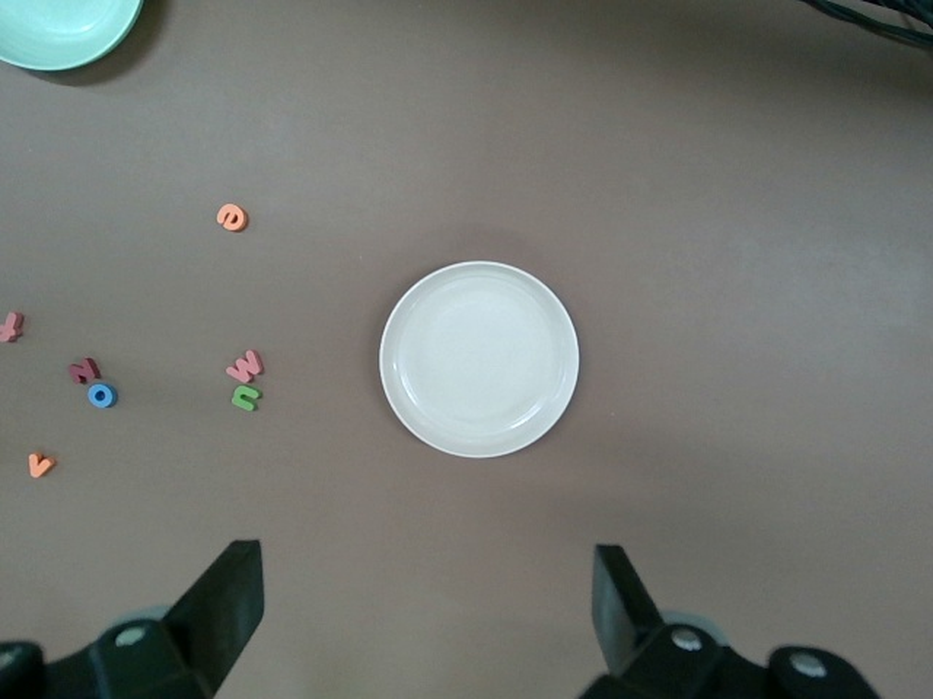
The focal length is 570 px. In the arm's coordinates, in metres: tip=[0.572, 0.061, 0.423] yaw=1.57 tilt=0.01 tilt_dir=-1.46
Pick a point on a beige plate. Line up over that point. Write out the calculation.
Beige plate: pixel (480, 358)
Where the gripper would land: (459, 362)
Error right in the picture ~ 0.021 m
Error up in the picture ~ 0.003 m
Picture right, in the arm's axes = (cos(yaw), sin(yaw)) = (cos(1.57), sin(1.57)) = (0.001, 1.000)
Picture up, in the arm's axes = (-sin(yaw), cos(yaw)) = (-1.000, 0.001)
Move = error right * picture right + error up * picture up = 0.021 * (0.001, 1.000) + 0.003 * (-1.000, 0.001) = (-0.003, 0.021) m
New position = tip + move = (0.572, 0.061) + (-0.003, 0.021) = (0.569, 0.082) m
Distance to move = sqrt((-0.003)**2 + 0.021**2) = 0.021 m
Already lined up (within 0.02 m)? 0.021 >= 0.02, so no
